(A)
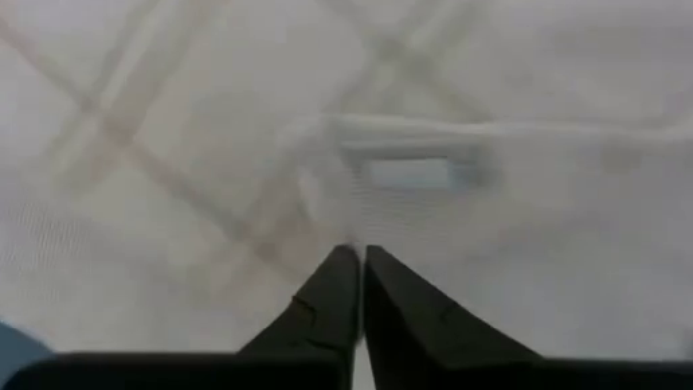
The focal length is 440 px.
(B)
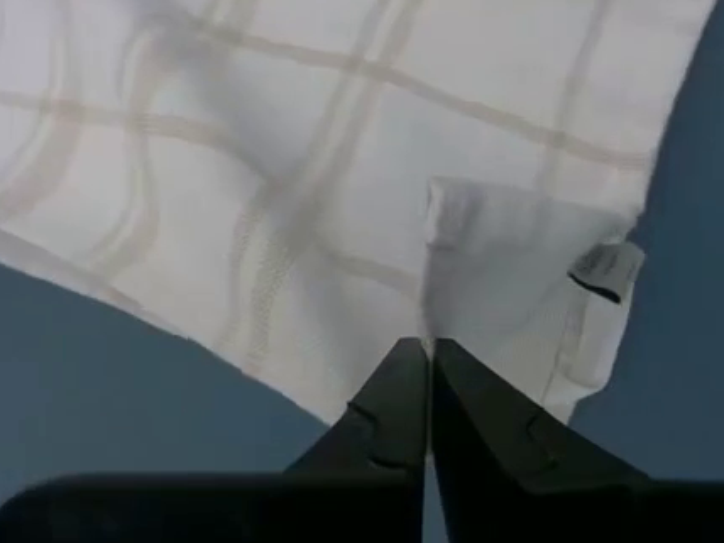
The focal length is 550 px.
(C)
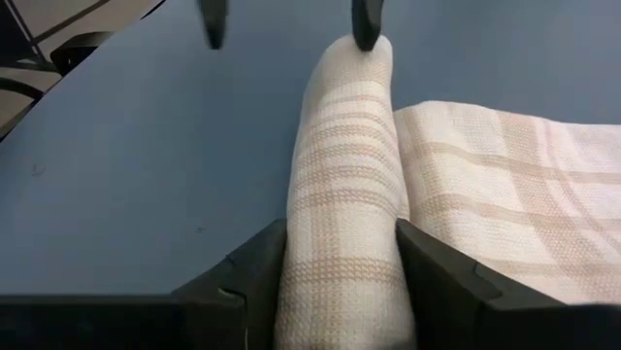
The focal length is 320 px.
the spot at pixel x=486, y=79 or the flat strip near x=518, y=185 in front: The flat strip near x=518, y=185.
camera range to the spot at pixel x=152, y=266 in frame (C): 10.1 cm.
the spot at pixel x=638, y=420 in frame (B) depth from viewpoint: 21.8 cm.
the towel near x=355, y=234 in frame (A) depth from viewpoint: 16.0 cm.
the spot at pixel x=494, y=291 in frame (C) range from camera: 6.1 cm.
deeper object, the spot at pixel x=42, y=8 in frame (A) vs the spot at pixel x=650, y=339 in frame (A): The spot at pixel x=650, y=339 in frame (A).
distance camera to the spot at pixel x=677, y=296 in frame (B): 20.8 cm.
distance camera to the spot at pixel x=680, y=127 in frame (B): 19.7 cm.
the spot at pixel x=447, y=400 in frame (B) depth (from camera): 8.4 cm.
